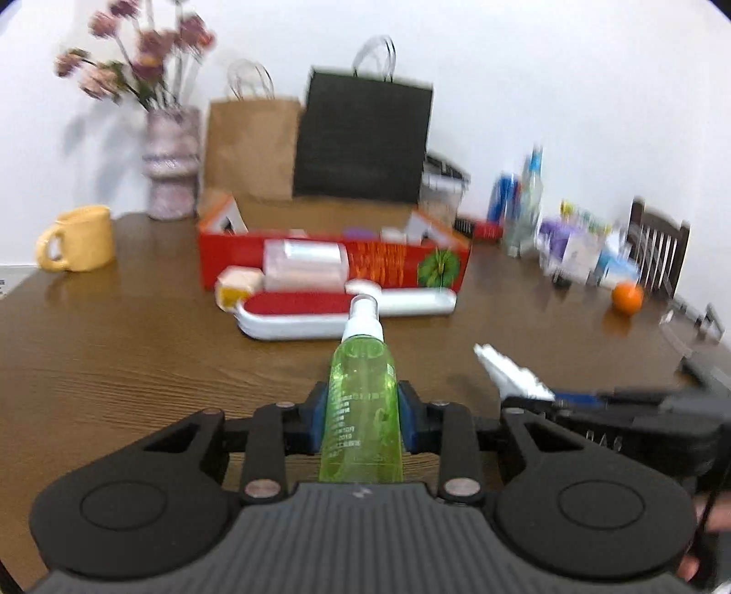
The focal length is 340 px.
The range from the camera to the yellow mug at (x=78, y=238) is 0.344 m.
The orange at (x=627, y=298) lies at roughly 0.472 m from the camera.
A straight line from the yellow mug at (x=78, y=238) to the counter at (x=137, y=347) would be 0.252 m long.
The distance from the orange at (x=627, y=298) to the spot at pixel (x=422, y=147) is 0.496 m.
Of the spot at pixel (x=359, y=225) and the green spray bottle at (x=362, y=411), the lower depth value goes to the green spray bottle at (x=362, y=411).
